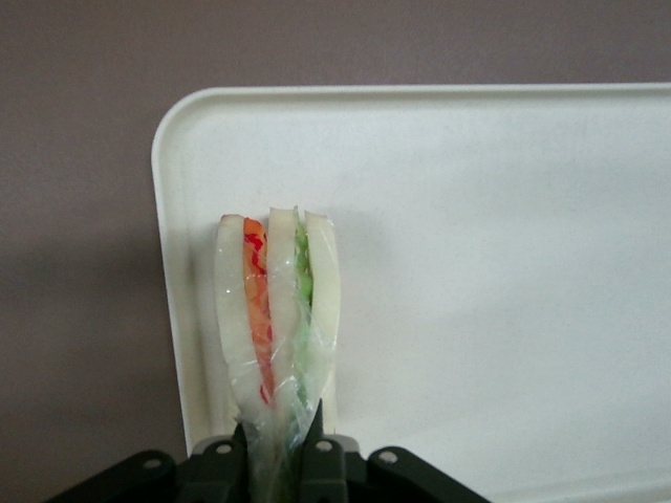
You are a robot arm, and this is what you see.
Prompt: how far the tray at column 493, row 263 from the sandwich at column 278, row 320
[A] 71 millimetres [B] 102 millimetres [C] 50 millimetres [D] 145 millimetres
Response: D

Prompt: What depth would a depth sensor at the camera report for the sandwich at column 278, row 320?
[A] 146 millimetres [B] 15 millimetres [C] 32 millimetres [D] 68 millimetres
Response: A

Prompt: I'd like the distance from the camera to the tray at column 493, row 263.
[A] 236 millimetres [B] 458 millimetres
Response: A

